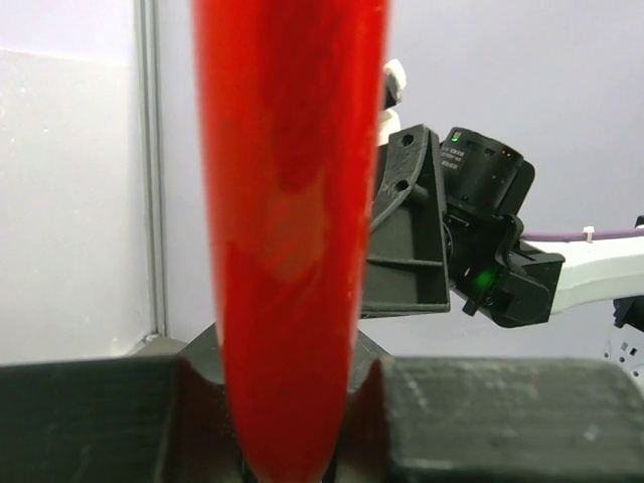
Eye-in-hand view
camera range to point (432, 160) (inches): 9
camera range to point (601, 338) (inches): 30
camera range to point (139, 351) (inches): 36
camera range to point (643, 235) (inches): 17
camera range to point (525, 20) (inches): 26
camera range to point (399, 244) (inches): 9
